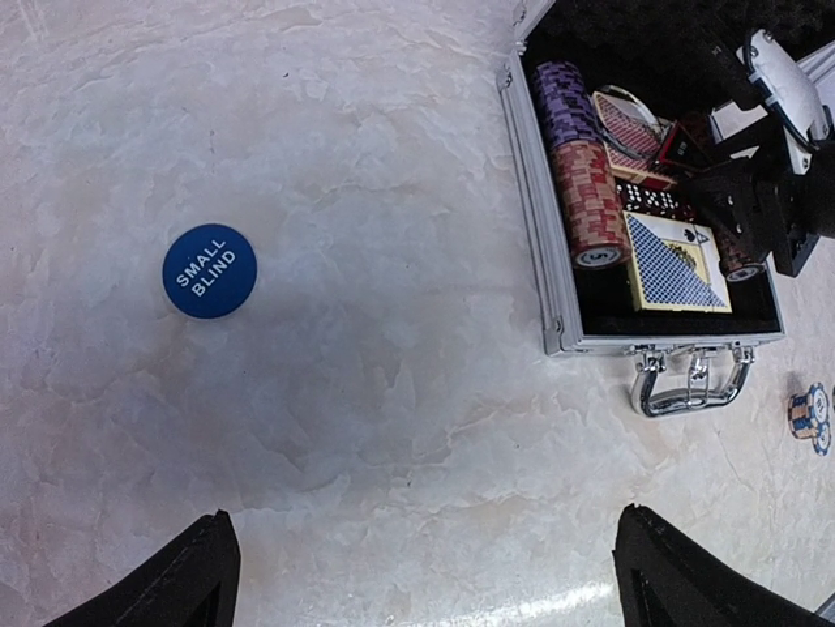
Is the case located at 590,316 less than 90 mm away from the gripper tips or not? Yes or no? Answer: no
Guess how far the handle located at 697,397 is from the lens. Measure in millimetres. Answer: I'd estimate 250 mm.
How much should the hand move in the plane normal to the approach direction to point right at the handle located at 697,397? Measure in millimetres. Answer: You'd move 174 mm right and 70 mm down.
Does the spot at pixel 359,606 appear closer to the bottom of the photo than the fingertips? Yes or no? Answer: Yes.
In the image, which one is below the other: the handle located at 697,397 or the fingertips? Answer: The fingertips appear below the handle located at 697,397 in the image.
